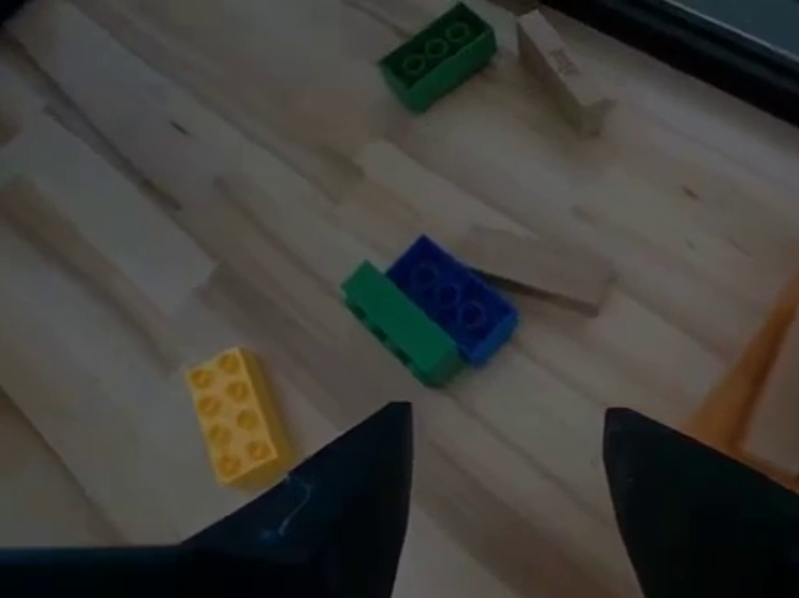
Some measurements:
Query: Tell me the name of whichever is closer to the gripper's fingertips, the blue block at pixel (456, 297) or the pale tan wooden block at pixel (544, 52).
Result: the blue block
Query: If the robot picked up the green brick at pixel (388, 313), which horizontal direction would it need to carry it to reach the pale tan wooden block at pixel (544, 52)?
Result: right
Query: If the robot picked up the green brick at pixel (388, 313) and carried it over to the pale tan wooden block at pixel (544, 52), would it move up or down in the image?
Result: up
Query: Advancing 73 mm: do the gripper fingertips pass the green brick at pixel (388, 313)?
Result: no
